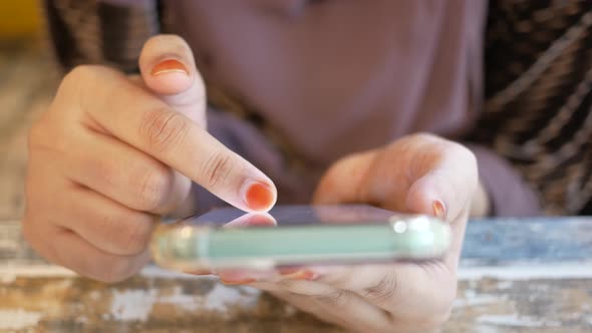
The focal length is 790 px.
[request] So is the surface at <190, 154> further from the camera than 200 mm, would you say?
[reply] yes
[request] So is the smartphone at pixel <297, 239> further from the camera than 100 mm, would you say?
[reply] yes
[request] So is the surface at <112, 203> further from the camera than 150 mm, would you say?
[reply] yes
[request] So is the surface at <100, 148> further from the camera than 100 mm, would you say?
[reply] yes
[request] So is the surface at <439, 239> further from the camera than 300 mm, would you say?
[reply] no
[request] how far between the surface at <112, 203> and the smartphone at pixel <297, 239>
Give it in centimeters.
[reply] I get 12.4 cm.
